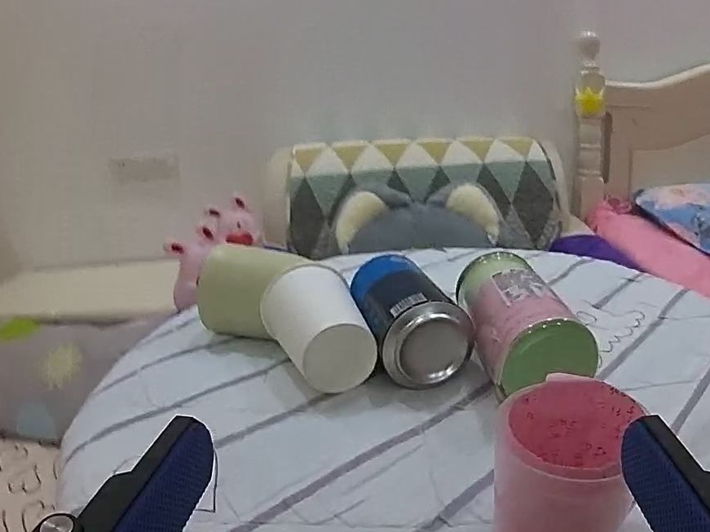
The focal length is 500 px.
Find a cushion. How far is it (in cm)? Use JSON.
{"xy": [513, 168], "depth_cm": 120.1}
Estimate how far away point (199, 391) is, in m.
0.322
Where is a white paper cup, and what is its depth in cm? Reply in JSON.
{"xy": [313, 318], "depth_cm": 31.8}
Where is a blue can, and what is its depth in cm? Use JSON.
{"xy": [422, 330], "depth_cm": 31.6}
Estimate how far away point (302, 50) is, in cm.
123.3
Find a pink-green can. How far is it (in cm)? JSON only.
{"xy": [526, 333], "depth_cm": 27.7}
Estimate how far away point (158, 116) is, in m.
1.279
